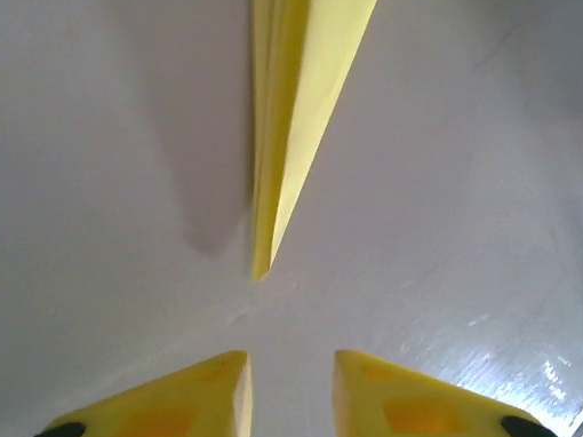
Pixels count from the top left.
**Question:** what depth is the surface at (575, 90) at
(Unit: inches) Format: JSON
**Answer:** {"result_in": 9.4}

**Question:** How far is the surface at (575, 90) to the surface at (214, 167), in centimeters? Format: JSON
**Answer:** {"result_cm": 21.4}

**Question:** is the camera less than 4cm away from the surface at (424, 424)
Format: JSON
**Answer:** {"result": false}

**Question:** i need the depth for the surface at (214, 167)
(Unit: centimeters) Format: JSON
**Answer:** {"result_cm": 12.7}

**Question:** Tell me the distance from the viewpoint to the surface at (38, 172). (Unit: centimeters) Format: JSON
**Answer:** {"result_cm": 10.2}

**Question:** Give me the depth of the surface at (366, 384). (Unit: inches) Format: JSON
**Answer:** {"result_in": 3.0}

